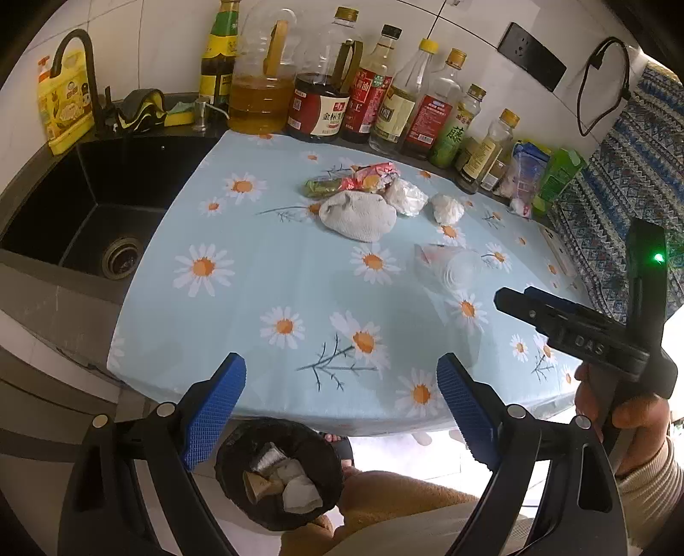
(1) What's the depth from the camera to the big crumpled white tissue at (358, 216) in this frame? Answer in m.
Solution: 0.28
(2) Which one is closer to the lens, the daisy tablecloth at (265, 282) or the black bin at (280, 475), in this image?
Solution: daisy tablecloth
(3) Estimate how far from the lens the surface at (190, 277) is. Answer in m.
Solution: 0.23
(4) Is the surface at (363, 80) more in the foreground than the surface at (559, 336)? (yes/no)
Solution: no
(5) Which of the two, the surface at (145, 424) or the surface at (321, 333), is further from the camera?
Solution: surface at (321, 333)
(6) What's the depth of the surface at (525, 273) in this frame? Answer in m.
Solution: 0.39
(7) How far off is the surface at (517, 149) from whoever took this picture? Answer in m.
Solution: 0.45
